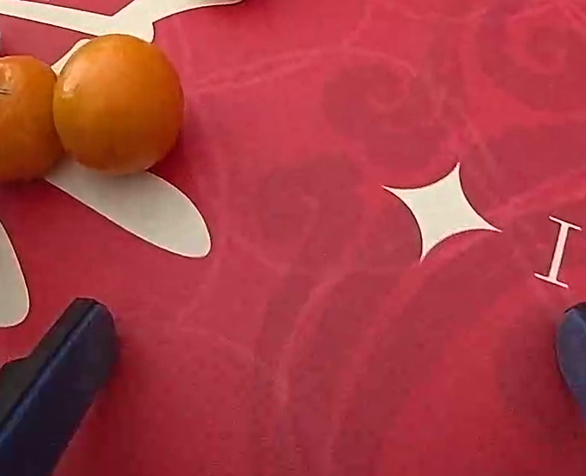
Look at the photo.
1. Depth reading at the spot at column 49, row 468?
Its depth is about 83 mm.
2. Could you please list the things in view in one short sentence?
Two orange, round fruit-like objects, a red patterned surface with white shapes and a letter, and two dark blue gripper fingers are in view.
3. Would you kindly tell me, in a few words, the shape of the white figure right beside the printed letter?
A four-pointed star
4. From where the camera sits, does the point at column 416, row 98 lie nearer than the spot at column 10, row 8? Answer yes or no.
yes
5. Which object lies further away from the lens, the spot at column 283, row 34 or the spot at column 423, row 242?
That's the spot at column 283, row 34.
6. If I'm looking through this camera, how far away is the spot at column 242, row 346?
Close to 117 mm.
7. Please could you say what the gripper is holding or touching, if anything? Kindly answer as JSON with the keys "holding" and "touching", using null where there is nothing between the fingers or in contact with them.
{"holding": null, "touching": null}
